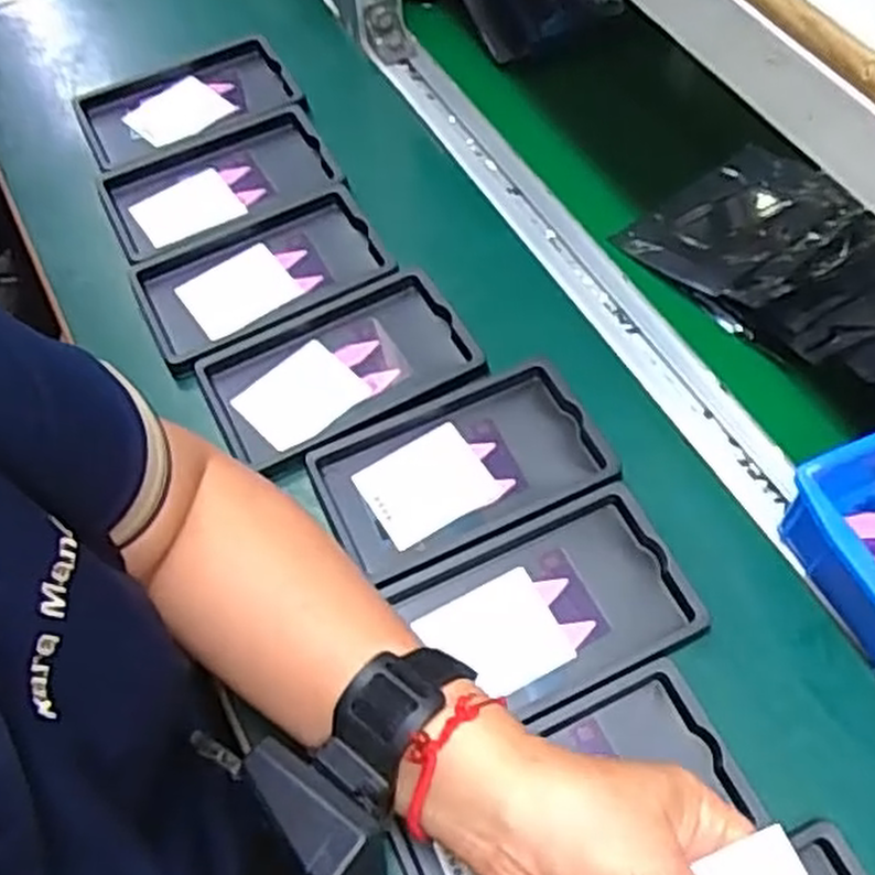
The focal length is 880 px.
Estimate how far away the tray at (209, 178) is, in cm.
63.9
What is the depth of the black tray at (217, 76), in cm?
69.1
